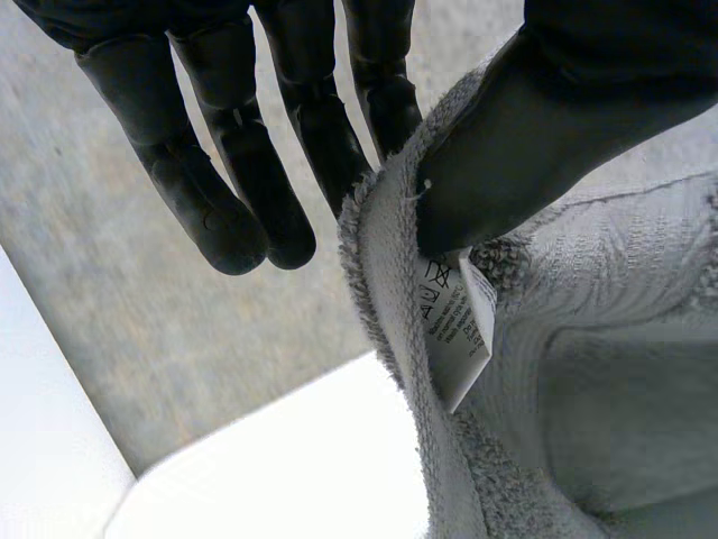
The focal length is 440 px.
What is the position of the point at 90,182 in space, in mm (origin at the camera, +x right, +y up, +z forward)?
(-384, 129, 621)

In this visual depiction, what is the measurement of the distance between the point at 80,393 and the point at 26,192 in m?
0.291

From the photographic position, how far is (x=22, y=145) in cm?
60.2

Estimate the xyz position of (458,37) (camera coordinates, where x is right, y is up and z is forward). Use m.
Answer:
(0.161, 0.385, 0.716)

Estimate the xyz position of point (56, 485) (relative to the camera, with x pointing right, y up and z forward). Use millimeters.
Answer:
(-347, -243, 500)

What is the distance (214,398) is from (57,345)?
0.760 feet

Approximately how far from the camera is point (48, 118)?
606mm

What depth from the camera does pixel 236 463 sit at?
565 millimetres

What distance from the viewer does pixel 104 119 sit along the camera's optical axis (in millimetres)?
619

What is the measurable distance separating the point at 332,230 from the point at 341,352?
7.64 inches

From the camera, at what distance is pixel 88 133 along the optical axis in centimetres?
61.6

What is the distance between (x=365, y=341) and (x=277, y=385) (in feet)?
0.506

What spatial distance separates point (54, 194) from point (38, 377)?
25.1 centimetres

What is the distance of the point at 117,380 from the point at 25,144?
354mm

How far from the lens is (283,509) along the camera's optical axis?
0.446 meters

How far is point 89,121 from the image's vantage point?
0.616 metres

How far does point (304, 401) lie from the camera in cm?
64.6

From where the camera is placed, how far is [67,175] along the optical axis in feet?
2.018

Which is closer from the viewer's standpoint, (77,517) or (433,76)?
(77,517)
